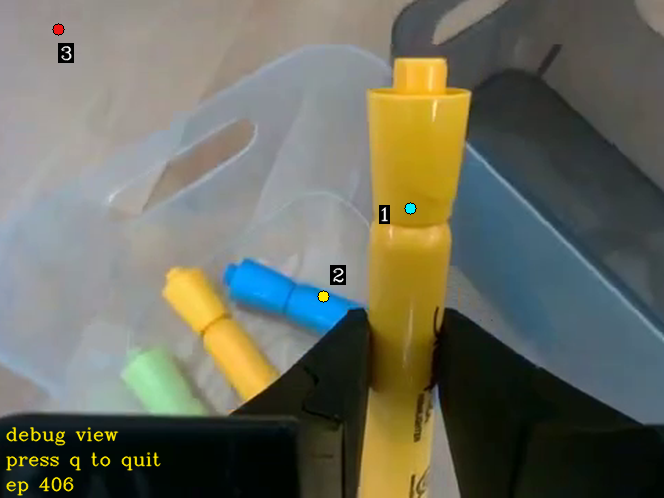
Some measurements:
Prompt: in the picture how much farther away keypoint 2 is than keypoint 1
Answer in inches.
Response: 4.1 inches.

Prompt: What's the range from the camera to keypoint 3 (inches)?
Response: 9.7 inches.

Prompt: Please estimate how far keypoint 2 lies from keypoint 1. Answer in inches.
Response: 4.3 inches.

